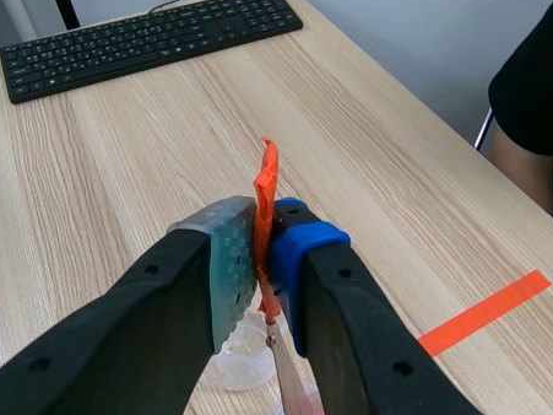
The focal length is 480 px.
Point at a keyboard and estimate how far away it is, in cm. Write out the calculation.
Location: (148, 33)
Edge pixels: (4, 77), (292, 8)
Size in the image = √((292 - 4)² + (77 - 8)²) = 296 px
Real size ≈ 42.2 cm
Distance from the camera = focal length · real size / size in the image = 480 · 42.2 / 296 = 68.4 cm
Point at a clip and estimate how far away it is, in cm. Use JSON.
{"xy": [266, 209], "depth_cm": 12.1}
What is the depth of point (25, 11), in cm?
99.2
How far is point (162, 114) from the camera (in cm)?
61.3
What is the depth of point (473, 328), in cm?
43.1
